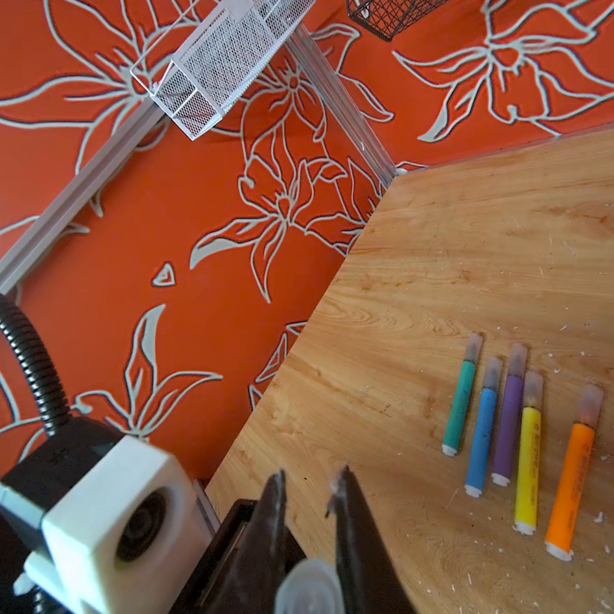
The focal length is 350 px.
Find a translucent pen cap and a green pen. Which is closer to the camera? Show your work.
Translucent pen cap: pixel (590, 406), depth ≈ 30.4 cm
Green pen: pixel (461, 401), depth ≈ 38.1 cm
Depths: 30.4 < 38.1
Closer: translucent pen cap
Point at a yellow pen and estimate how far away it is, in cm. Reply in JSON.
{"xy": [527, 495], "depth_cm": 29.7}
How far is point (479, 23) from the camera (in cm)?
49.9
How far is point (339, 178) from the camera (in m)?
0.78
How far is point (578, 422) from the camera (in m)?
0.30
